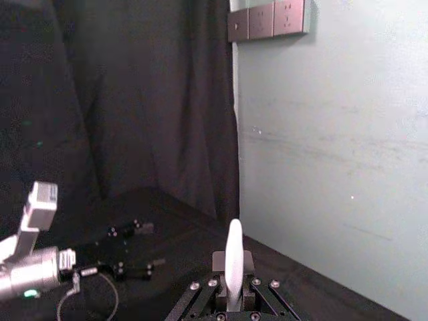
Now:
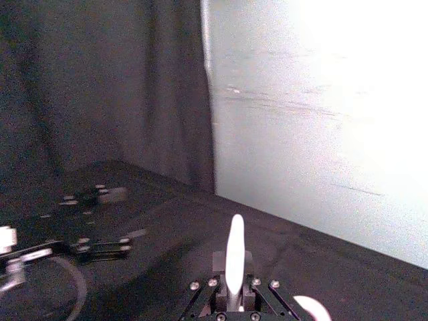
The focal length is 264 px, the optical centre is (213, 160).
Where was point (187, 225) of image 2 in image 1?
[204, 254]
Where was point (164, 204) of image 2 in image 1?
[187, 233]
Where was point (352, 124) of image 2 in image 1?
[362, 172]
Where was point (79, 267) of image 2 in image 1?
[116, 280]
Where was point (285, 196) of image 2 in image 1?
[300, 231]
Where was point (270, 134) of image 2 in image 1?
[289, 172]
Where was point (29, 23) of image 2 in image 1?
[94, 80]
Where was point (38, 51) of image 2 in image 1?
[99, 99]
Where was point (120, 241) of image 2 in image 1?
[147, 266]
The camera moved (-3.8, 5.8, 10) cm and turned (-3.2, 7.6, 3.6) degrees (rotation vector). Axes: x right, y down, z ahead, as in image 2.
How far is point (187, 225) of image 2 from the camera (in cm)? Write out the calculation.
Same point in image 1: (204, 254)
Lens distortion: small
Without the rotation = (204, 254) rotated by (3.2, -7.6, -3.6) degrees = (175, 240)
Disparity in y = 240 - 225 = 15 px
Pixels from centre = 240 - 160 = 80 px
Depth = (focal length * move down - pixels from centre * move ahead) / disparity = (264 * 5.8 - 80 * 10) / 15 = (1531.2 - 800) / 15 = 731.2 / 15 = 48.7 cm
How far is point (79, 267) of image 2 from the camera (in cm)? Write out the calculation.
Same point in image 1: (116, 280)
Lens distortion: small
Without the rotation = (116, 280) rotated by (3.2, -7.6, -3.6) degrees = (85, 276)
Disparity in y = 276 - 267 = 9 px, too small to triangulate
Depth: about 40.1 cm
